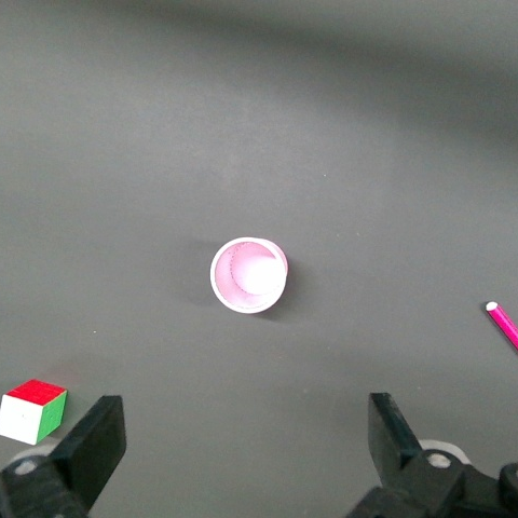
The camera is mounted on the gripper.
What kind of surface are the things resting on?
A plain grey surface
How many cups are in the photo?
There is one cup.
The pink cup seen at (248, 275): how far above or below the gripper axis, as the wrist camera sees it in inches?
0.4 up
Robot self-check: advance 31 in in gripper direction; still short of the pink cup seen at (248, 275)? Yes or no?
no
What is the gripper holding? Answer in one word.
Nothing
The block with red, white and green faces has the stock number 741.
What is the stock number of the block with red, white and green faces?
Stock number 741
